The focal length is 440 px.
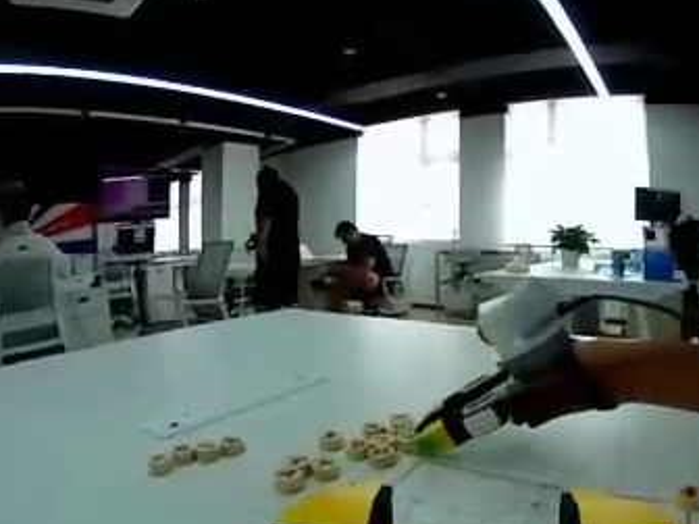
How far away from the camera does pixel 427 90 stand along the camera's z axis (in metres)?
4.63

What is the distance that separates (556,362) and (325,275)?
376.5cm

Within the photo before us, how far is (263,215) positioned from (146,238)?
37.31 inches

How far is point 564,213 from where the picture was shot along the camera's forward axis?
4.26 metres

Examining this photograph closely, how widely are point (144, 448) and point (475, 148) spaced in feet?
16.66

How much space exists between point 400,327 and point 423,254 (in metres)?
4.30

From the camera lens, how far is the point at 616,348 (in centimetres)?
34.0

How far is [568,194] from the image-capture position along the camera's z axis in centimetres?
424.4

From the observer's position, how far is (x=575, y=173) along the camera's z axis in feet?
13.76

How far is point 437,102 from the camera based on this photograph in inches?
207.72

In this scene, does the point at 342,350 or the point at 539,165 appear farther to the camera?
the point at 539,165

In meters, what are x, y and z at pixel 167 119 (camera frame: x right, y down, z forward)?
(-2.520, -1.873, 5.320)

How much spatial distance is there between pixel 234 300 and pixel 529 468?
4158 mm

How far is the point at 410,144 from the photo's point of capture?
5586 millimetres

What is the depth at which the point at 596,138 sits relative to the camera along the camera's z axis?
4055 mm

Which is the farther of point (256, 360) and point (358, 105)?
point (358, 105)

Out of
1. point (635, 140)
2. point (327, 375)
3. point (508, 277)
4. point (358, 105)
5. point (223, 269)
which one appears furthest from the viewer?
point (358, 105)

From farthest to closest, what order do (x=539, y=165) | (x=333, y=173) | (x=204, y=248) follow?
(x=333, y=173) → (x=539, y=165) → (x=204, y=248)

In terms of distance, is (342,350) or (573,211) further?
(573,211)

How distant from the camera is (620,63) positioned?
3220 millimetres

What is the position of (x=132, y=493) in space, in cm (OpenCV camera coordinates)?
(-21.5, 20.0, 33.0)

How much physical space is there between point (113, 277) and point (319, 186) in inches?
127.24

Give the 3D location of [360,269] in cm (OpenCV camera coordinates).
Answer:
(10.2, 6.5, 392.2)
